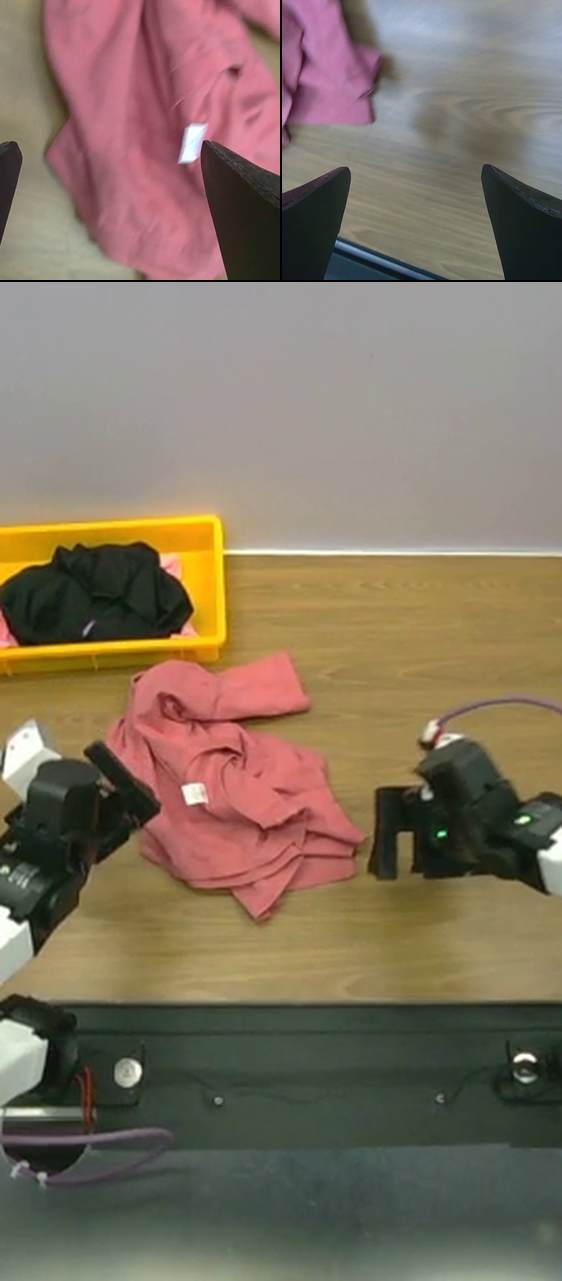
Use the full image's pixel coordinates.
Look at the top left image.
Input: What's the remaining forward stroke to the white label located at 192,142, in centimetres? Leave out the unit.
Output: 4.4
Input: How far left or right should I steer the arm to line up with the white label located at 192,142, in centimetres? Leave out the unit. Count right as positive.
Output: 5.3
